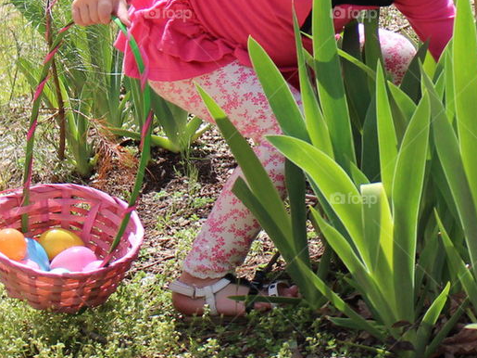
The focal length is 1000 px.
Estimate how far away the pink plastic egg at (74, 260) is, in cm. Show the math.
Opposite edges: (52, 259), (98, 259)
Physical span ≈ 9.5 cm
Apparent span = 98 - 52 = 46 px
Distance from the camera = focal length · physical span / apparent span = 1000 · 9.5 / 46 = 206.5 cm
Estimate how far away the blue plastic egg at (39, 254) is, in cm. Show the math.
Opposite edges: (26, 238), (48, 270)
Physical span ≈ 8.2 cm
Apparent span = √((48 - 26)² + (270 - 238)²) = 39 px
Distance from the camera = focal length · physical span / apparent span = 1000 · 8.2 / 39 = 210.3 cm
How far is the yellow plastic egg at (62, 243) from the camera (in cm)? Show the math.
Opposite edges: (44, 249), (76, 234)
Physical span ≈ 7.8 cm
Apparent span = √((76 - 44)² + (249 - 234)²) = 35 px
Distance from the camera = focal length · physical span / apparent span = 1000 · 7.8 / 35 = 222.9 cm
